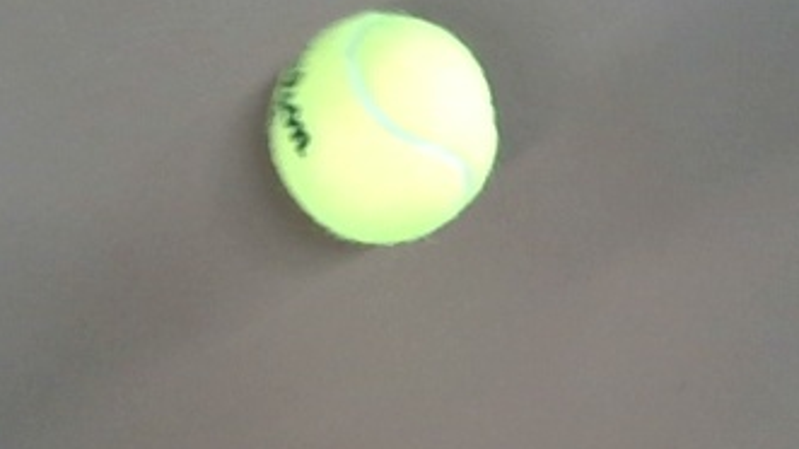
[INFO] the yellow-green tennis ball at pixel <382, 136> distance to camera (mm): 260
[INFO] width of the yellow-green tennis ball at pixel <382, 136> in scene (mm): 67
